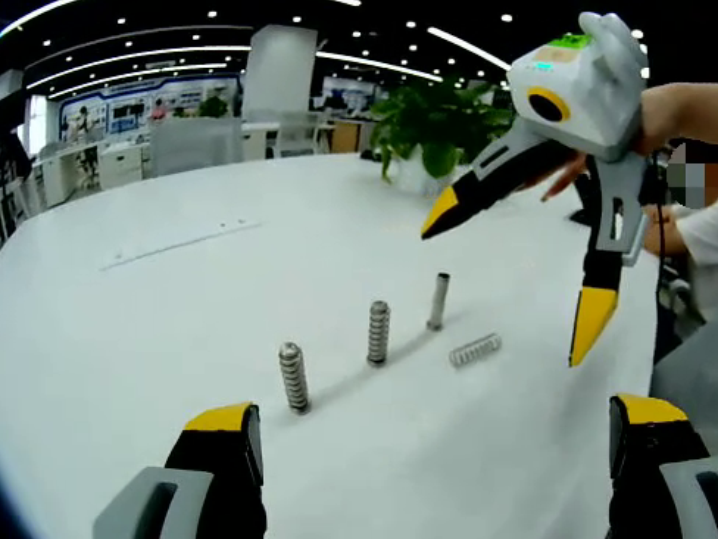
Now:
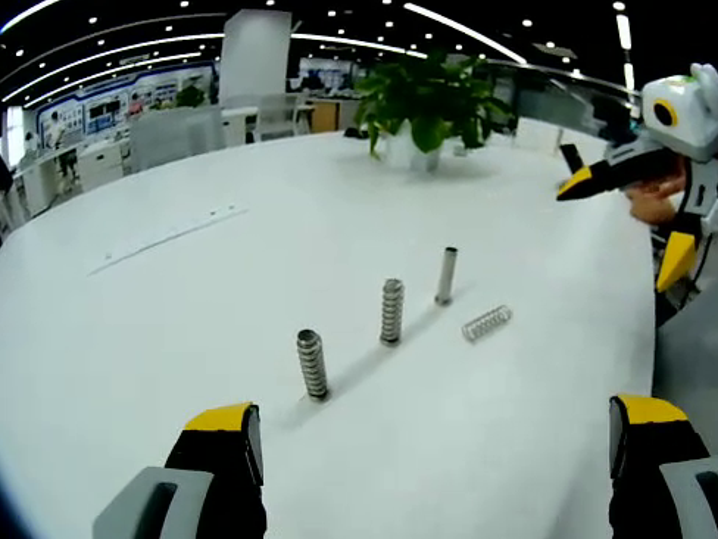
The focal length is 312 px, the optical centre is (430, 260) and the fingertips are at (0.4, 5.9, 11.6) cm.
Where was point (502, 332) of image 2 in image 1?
[491, 360]
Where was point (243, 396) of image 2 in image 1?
[241, 398]
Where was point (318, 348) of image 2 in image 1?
[299, 360]
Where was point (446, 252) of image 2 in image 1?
[439, 278]
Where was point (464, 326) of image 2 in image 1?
[451, 351]
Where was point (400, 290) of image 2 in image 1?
[386, 312]
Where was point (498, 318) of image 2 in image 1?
[487, 346]
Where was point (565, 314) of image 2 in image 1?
[559, 345]
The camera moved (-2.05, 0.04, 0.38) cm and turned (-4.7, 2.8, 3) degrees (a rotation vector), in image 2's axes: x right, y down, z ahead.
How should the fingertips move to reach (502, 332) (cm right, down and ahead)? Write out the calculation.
Match in image 1: (491, 360)
Lens distortion: small
With the camera's turn undone = (491, 360) rotated by (4.7, -2.8, -3) degrees = (478, 329)
Disparity in x = 478 - 502 = -24 px
Pixels from centre = 478 - 430 = 48 px
Depth = (focal length · move right - pixels from centre · move ahead) / disparity = (312 · (-2.05) - 48 · 0.38) / (-24) = (-639.6 - 18.24) / (-24) = -657.84 / (-24) = 27.4 cm
Right of the camera ≈ 6.6 cm
Down from the camera ≈ 6.6 cm
Offset = (right, down, depth) - fingertips = (6.6, 6.6, 27.4) - (0.4, 5.9, 11.6) = (6.2, 0.7, 15.8) cm
Would closing now pinch that exact spot? no
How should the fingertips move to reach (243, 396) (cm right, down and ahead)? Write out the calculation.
Match in image 1: (241, 398)
Lens distortion: too large to triangulate
Depth by eye ≈ 17.9 cm
Right of the camera ≈ -13.4 cm
Down from the camera ≈ 9.8 cm
Offset = (right, down, depth) - fingertips = (-13.4, 9.8, 17.9) - (0.4, 5.9, 11.6) = (-13.8, 3.9, 6.3) cm
Would closing now pinch that exact spot? no
